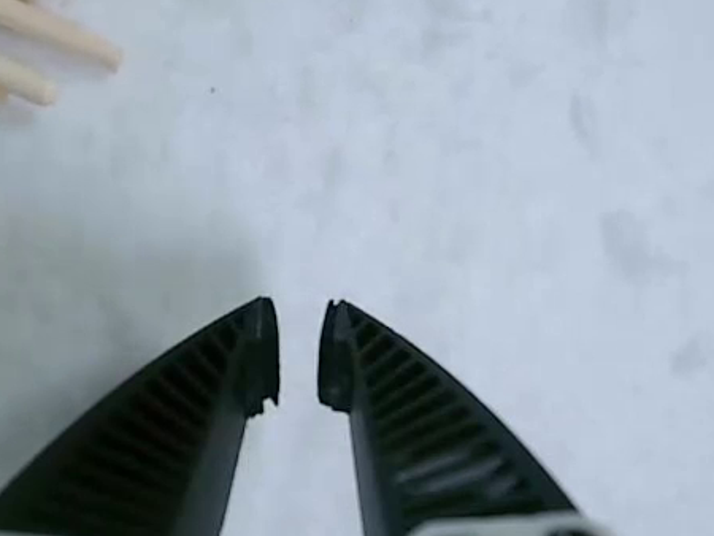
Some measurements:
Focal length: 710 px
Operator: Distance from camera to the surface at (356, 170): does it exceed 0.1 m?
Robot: yes
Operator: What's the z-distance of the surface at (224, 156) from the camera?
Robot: 0.159 m
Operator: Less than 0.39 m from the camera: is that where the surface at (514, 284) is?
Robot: yes
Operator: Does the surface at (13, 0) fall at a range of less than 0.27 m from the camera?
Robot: yes
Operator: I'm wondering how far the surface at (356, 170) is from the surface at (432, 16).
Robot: 0.046 m
